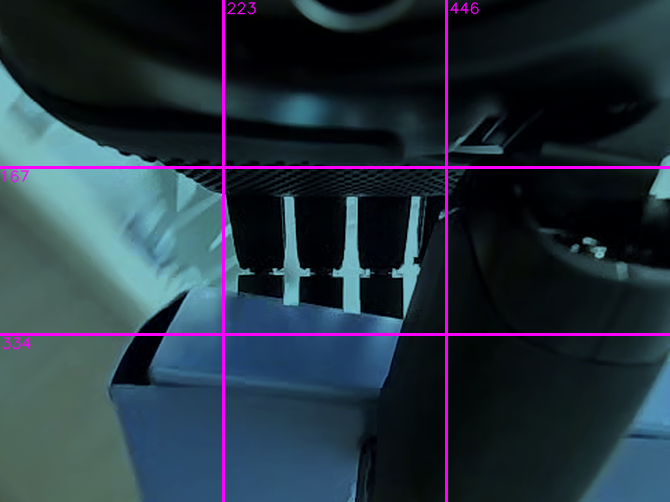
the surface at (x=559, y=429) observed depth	6.5 cm
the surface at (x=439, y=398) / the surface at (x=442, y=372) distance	0.5 cm
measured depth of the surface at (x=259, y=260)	15.0 cm
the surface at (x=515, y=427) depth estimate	6.7 cm
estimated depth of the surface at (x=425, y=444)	7.6 cm
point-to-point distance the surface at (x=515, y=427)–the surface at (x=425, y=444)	1.8 cm
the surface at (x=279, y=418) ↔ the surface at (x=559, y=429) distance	6.4 cm
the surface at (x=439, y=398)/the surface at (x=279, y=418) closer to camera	the surface at (x=439, y=398)
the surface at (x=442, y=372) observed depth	7.1 cm
